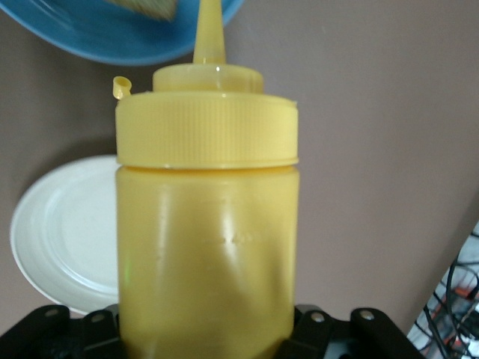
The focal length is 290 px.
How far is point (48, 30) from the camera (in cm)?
19.5
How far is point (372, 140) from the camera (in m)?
0.312
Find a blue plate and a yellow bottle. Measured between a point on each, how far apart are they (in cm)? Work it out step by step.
Blue plate: at (97, 30), depth ≈ 21.0 cm
Yellow bottle: at (206, 177), depth ≈ 7.2 cm
Gap in the image plane ≈ 14.6 cm
Depth gap = 21.0 - 7.2 = 13.8 cm
Distance = sqrt(gap in the image plane^2 + depth gap^2) = sqrt(14.6^2 + 13.8^2) = 20.1 cm
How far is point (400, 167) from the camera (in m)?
0.338
